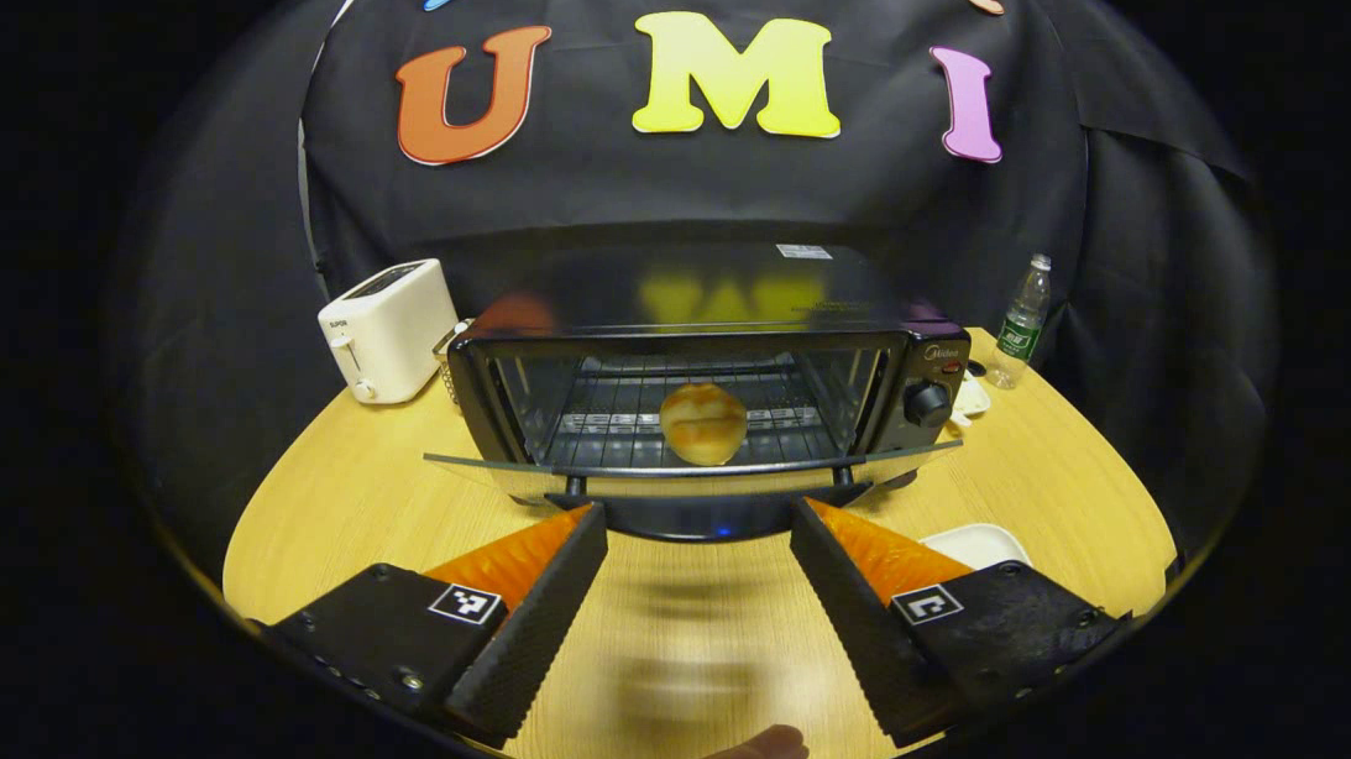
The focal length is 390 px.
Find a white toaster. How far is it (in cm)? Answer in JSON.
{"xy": [389, 318], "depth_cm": 37.8}
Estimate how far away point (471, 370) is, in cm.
21.1
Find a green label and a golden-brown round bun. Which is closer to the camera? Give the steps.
Green label: pixel (1015, 343), depth ≈ 41.2 cm
Golden-brown round bun: pixel (702, 411), depth ≈ 28.7 cm
Depths: 28.7 < 41.2
Closer to the camera: golden-brown round bun
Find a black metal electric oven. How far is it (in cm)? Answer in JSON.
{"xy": [774, 322], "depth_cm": 21.9}
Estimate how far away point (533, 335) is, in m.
0.20
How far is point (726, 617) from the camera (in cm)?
21.4
